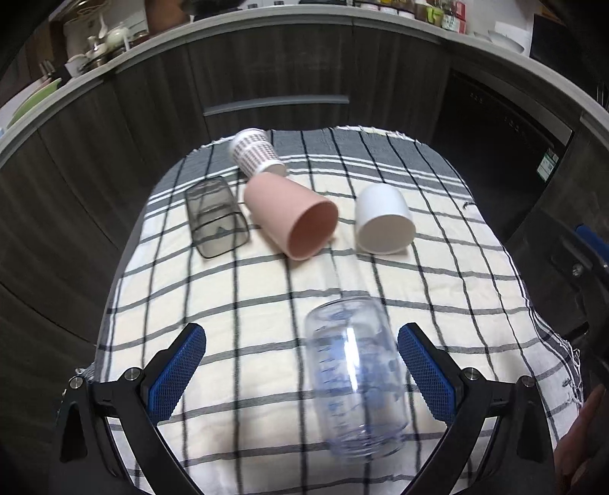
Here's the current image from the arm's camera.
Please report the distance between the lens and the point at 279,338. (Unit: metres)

Maybe 0.220 metres.

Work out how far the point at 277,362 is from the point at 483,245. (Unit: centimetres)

32.8 centimetres

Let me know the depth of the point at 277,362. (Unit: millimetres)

About 206 millimetres.

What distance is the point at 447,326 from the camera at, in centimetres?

Roughly 21.5 centimetres.

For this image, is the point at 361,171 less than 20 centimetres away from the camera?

no

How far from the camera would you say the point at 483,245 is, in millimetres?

It's roughly 275 millimetres from the lens.

